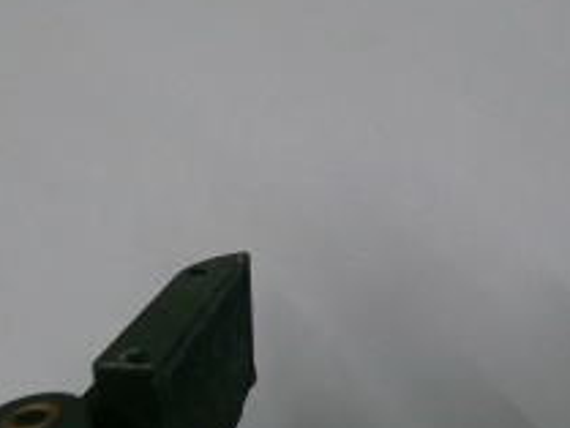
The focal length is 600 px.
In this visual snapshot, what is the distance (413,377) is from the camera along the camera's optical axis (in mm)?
121

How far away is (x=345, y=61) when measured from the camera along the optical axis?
18.5 cm

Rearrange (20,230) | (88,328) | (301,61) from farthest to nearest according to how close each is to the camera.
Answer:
(301,61) → (20,230) → (88,328)

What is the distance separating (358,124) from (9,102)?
0.104m

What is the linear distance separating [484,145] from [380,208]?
0.036m

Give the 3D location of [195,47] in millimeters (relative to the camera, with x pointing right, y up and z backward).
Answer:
(-27, 52, -197)

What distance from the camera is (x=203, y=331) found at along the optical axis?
0.250 ft

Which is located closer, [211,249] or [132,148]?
[211,249]

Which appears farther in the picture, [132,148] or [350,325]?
[132,148]

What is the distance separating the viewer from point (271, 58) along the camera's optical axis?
0.623 ft

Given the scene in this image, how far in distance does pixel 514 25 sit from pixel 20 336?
166mm

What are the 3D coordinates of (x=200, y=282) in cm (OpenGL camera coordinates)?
(-1.2, -1.0, -8.7)

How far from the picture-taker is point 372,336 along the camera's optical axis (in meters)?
0.128

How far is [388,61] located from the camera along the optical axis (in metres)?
0.183

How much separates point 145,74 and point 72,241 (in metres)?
0.062

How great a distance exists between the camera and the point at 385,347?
0.413 feet

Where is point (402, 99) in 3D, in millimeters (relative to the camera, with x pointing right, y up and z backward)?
(35, 33, -172)

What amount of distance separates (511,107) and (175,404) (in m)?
0.134

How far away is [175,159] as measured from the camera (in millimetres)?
168

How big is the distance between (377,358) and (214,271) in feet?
0.166

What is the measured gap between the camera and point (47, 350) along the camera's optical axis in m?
0.138

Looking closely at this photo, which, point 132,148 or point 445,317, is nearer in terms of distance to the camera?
point 445,317

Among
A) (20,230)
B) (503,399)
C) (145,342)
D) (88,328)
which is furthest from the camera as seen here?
(20,230)
